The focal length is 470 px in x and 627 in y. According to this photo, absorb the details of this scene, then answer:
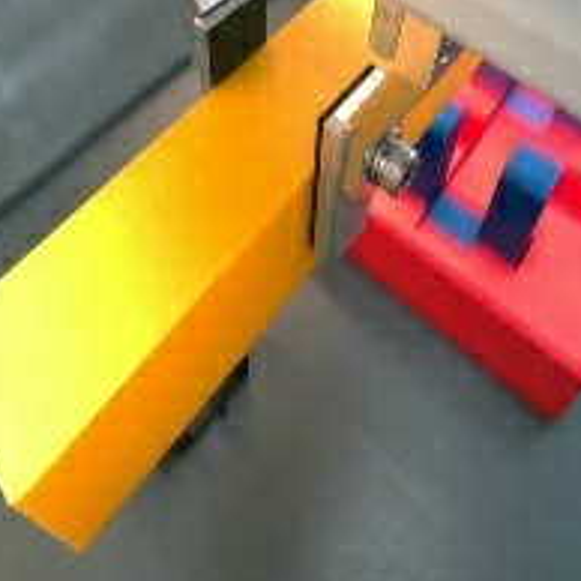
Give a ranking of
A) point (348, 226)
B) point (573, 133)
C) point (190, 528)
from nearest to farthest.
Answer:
point (348, 226)
point (190, 528)
point (573, 133)

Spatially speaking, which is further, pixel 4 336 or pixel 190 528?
pixel 190 528

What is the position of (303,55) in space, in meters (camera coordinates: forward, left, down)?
(0.151, -0.004, -0.057)

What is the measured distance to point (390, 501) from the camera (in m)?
0.324

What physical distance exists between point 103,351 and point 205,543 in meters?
0.235

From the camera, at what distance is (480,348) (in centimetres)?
36.0

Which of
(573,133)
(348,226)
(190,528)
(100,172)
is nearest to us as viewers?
(348,226)

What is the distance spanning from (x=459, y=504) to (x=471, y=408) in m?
0.056

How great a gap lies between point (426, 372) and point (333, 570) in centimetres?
13.2

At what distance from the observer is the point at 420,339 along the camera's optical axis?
0.380m

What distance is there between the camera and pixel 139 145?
1.562ft

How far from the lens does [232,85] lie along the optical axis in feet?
0.476

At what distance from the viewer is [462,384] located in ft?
1.192

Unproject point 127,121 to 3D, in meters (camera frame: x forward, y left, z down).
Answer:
(0.493, 0.177, -0.138)

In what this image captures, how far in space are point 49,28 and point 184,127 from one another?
415 mm

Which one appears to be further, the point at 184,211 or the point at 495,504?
the point at 495,504

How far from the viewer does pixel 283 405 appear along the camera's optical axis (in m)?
0.353

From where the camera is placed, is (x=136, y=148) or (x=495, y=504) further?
(x=136, y=148)

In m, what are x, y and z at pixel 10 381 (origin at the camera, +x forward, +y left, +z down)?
(0.101, 0.063, 0.016)

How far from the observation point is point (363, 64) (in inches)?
5.87

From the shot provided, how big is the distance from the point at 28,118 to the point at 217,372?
0.412m

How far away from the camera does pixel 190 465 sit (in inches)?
13.06

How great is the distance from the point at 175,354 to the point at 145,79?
45.7cm
